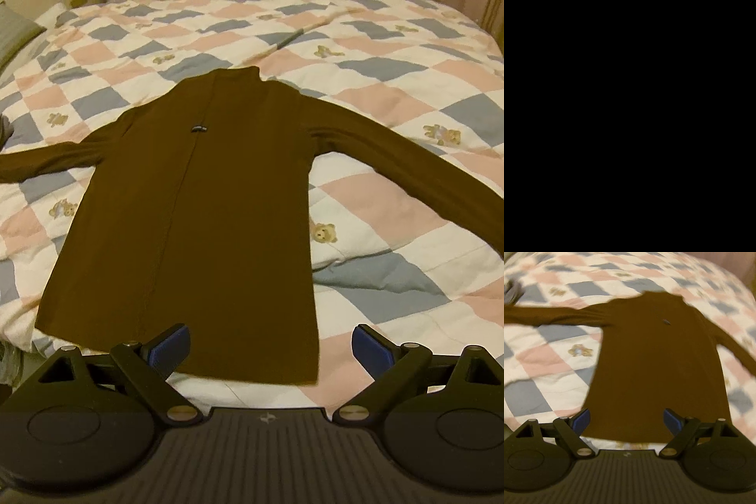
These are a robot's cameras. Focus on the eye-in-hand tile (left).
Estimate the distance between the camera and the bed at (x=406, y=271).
0.370 m
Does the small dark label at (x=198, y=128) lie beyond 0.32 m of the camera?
yes
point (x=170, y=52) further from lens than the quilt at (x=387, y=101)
yes
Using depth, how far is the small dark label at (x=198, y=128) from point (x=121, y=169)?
0.165 m
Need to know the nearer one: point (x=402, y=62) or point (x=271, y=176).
point (x=271, y=176)
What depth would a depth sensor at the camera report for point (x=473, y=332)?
0.316 m
